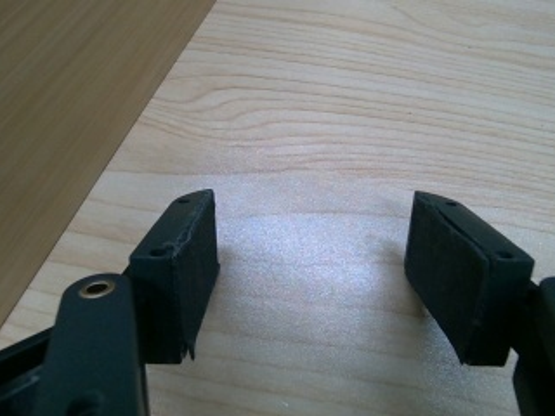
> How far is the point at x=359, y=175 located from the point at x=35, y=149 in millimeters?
92 mm
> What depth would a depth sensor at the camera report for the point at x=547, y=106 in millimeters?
137 mm
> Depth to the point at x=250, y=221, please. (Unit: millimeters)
114 mm
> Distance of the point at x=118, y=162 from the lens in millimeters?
125 mm
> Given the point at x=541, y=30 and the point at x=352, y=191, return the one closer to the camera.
The point at x=352, y=191
